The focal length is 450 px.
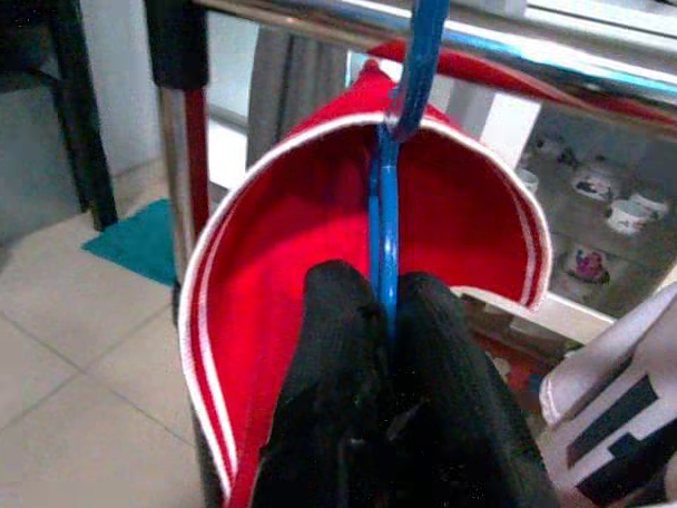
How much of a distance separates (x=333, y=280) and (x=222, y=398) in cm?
5.8

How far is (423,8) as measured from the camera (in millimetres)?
67

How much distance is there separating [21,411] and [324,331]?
1127mm

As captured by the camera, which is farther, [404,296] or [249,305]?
[249,305]

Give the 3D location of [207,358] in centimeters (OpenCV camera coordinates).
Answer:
(-3.4, 2.7, 12.0)

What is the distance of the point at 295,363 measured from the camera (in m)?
0.067

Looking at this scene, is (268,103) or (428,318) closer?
(428,318)

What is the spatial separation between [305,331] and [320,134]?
0.174 feet

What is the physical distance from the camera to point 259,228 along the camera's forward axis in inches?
5.22

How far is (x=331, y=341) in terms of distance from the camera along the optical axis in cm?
6.7

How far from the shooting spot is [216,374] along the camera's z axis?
120mm

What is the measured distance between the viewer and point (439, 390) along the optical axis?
0.065 m

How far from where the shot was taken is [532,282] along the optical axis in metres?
0.133

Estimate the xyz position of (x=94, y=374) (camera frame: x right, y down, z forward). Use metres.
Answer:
(-0.548, 0.270, 1.018)

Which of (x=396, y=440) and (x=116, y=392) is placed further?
(x=116, y=392)

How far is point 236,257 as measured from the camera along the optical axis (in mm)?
129

